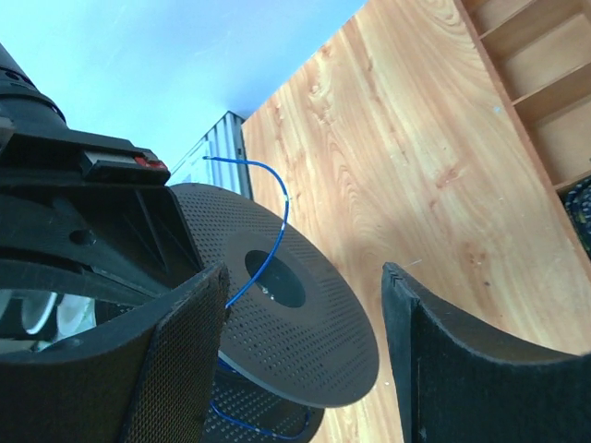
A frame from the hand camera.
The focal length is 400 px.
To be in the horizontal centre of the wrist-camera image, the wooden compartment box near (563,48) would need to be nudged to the left.
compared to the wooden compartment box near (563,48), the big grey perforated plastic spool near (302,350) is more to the left in this shot.
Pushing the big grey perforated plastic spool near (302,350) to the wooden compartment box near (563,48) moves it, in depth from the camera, farther
